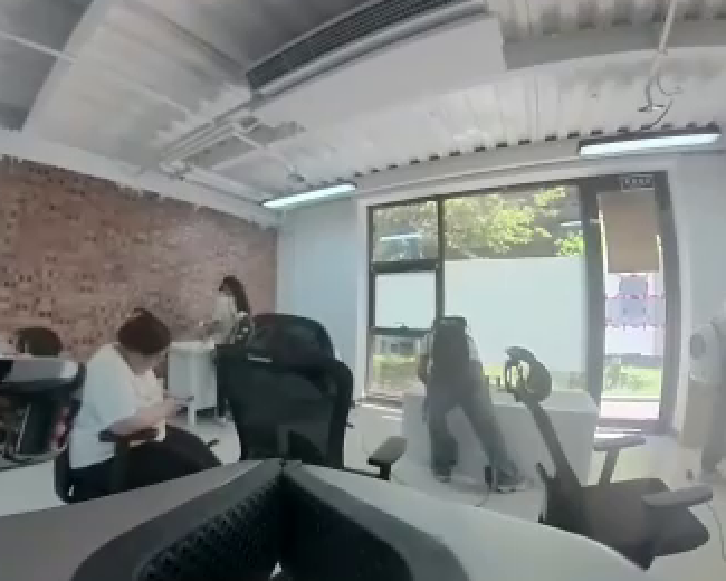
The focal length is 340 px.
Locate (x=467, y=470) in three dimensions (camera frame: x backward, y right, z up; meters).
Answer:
(-3.210, 1.109, -1.771)

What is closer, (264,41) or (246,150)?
(264,41)

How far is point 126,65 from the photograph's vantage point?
7.467ft

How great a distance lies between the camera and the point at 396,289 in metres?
6.02

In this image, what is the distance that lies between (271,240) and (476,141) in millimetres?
4154

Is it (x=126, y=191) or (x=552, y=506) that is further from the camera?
(x=126, y=191)

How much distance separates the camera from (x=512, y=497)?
2.79m

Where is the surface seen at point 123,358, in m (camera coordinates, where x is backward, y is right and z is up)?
(-1.661, -1.413, -0.429)

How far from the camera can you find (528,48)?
2567 millimetres

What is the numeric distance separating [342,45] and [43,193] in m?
3.72

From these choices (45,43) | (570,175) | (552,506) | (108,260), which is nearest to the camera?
(552,506)

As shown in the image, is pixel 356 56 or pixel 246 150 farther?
pixel 246 150

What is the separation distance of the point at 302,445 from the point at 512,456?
8.514 feet

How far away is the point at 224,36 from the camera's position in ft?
7.38

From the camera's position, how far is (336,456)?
126.8cm

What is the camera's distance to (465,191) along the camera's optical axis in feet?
18.30

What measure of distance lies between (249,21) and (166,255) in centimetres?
347.5

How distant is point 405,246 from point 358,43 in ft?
13.45

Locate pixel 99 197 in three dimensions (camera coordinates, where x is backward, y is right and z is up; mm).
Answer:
(-3403, -3366, 1246)

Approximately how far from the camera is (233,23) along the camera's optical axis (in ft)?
6.98

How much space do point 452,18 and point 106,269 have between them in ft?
14.91

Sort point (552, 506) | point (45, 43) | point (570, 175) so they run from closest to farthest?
point (552, 506) → point (45, 43) → point (570, 175)

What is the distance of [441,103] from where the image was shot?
3651mm
